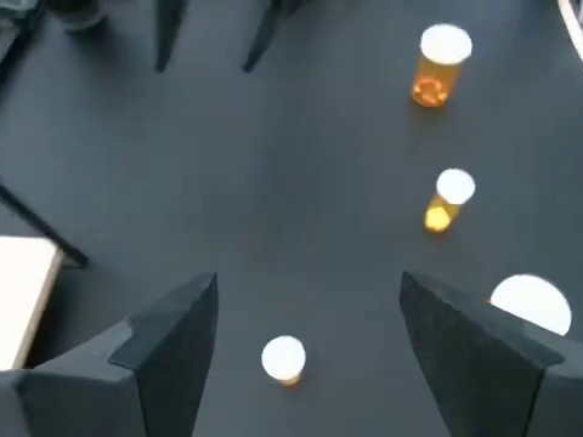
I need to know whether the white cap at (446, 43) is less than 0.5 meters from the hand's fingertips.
yes
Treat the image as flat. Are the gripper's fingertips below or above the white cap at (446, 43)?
below
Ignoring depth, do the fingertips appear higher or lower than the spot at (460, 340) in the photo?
higher
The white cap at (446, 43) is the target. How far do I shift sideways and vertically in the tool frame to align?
right by 0.159 meters, then up by 0.090 meters
